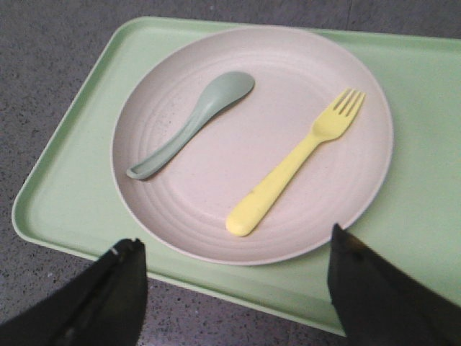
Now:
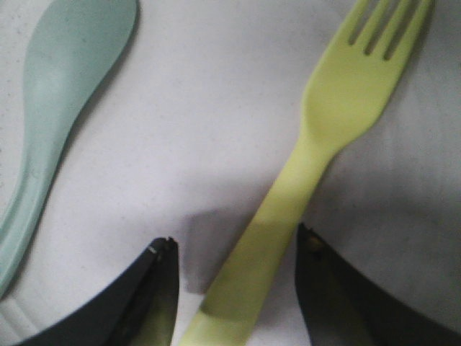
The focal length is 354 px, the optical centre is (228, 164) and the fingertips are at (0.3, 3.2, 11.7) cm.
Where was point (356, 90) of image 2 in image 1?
[334, 123]
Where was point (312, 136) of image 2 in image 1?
[313, 134]
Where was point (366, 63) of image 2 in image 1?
[338, 116]
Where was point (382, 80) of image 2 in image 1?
[344, 122]
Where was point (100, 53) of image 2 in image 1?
[234, 93]
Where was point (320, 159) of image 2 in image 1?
[315, 142]
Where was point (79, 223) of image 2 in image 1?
[198, 155]
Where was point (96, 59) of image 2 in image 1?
[232, 95]
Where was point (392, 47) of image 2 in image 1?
[348, 112]
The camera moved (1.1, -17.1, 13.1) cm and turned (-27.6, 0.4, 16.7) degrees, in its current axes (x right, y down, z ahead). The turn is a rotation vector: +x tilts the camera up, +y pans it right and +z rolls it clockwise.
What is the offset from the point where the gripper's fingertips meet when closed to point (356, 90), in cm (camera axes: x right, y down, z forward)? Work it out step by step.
Match in image 1: (334, 123)
Lens distortion: small
Without the rotation = (334, 123) rotated by (27.6, -0.4, -16.7) degrees = (306, -112)
Shift in y = -112 - 90 = -202 px
Pixels from centre = -112 - 164 = -276 px
Depth = (focal length · move down - pixels from centre · move ahead) / shift = (354 · (-17.1) - (-276) · 13.1) / (-202) = (-6053.4 - (-3615.6)) / (-202) = -2437.8 / (-202) = 12.1 cm
Right of the camera = (x - centre x) · depth / focal length = (356 - 228) · 12.1 / 354 = 4.4 cm
Down from the camera = (y - centre y) · depth / focal length = (90 - 164) · 12.1 / 354 = -2.5 cm
From the fingertips = (right, down, depth) - fingertips = (4.4, -2.5, 12.1) - (0.3, 3.2, 11.7) = (4.1, -5.7, 0.4) cm
Between the fingers? no
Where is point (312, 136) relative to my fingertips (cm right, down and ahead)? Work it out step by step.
Match in image 1: (313, 134)
Lens distortion: small
Without the rotation = (313, 134) rotated by (27.6, -0.4, -16.7) degrees = (284, -88)
Shift in y = -88 - 136 = -224 px
Pixels from centre = -88 - 164 = -252 px
Depth = (focal length · move down - pixels from centre · move ahead) / shift = (354 · (-17.1) - (-252) · 13.1) / (-224) = (-6053.4 - (-3301.2)) / (-224) = -2752.2 / (-224) = 12.3 cm
Right of the camera = (x - centre x) · depth / focal length = (312 - 228) · 12.3 / 354 = 2.9 cm
Down from the camera = (y - centre y) · depth / focal length = (136 - 164) · 12.3 / 354 = -1.0 cm
From the fingertips = (right, down, depth) - fingertips = (2.9, -1.0, 12.3) - (0.3, 3.2, 11.7) = (2.6, -4.2, 0.6) cm
Between the fingers? no
